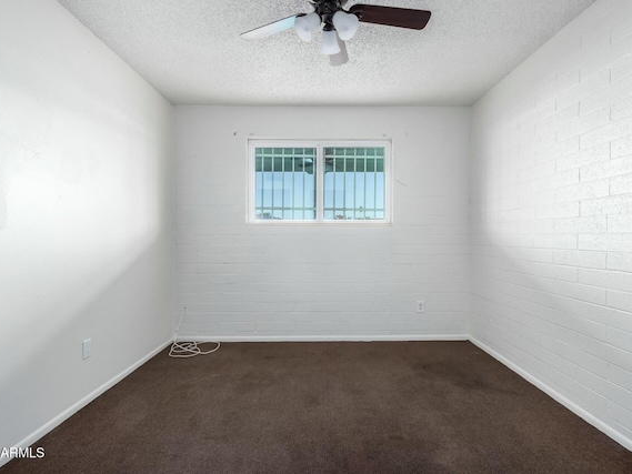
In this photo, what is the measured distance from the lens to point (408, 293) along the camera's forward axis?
3789 mm

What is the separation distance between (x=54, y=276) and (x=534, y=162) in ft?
10.9

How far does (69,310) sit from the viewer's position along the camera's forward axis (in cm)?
221

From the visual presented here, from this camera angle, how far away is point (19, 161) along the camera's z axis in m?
1.85

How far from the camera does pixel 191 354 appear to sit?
339 centimetres

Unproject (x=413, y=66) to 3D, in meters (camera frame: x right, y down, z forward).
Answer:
(0.79, -1.38, 2.87)

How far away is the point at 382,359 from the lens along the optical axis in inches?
127

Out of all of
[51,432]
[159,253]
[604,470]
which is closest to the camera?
[604,470]

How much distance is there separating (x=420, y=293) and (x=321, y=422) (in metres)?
2.06

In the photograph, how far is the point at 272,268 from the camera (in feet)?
12.5

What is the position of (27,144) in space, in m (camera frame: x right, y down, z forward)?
(-1.52, -0.49, 1.90)

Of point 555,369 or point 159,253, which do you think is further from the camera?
point 159,253

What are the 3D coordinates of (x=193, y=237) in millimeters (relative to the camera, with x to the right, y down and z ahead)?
(-1296, -1, 3802)

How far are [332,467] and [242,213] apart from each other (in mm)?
2648

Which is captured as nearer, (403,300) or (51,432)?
(51,432)

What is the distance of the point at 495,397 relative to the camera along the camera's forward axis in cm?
243

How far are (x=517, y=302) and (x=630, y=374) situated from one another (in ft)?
3.52

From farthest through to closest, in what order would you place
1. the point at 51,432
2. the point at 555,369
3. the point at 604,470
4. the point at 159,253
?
the point at 159,253, the point at 555,369, the point at 51,432, the point at 604,470

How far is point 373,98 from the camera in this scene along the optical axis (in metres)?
3.56

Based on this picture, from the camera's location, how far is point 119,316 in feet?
9.05

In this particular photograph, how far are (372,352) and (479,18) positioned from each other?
9.18 feet

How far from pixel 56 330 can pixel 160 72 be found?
215 cm

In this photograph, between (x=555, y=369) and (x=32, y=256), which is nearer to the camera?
(x=32, y=256)
